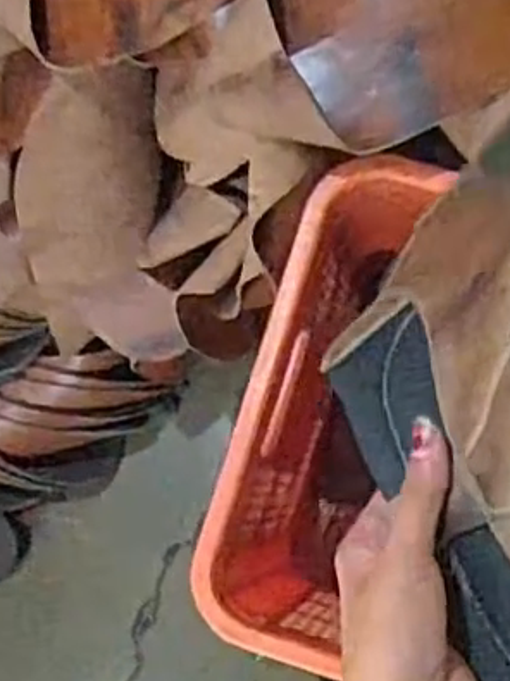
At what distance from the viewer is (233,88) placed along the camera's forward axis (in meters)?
0.674

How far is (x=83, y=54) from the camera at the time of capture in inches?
30.41

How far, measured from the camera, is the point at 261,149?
68.0 centimetres

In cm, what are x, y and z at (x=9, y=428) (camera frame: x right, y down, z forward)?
(-29.6, 10.9, 119.7)

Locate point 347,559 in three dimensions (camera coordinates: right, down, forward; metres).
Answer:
(0.041, 0.097, 0.425)

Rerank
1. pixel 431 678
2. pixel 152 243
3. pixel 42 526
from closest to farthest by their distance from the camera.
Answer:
pixel 431 678, pixel 152 243, pixel 42 526

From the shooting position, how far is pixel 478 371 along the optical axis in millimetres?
405

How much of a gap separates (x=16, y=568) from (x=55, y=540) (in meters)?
0.067

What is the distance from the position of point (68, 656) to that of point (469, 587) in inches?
39.06

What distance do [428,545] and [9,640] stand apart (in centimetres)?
103.9

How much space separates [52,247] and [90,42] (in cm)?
18.9

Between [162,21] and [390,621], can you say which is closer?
[390,621]

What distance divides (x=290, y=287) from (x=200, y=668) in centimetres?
76.6

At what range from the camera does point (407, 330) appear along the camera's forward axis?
18.17 inches

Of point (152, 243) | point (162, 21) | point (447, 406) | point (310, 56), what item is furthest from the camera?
point (152, 243)

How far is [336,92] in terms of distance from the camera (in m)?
0.658

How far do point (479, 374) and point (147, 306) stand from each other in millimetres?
543

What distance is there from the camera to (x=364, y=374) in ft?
1.541

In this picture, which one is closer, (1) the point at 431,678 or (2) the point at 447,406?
(1) the point at 431,678

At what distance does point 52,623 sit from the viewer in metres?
1.292

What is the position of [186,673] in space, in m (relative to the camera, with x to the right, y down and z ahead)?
(-0.092, 0.444, 1.270)

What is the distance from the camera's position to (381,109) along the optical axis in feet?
2.143

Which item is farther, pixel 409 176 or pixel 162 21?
pixel 162 21
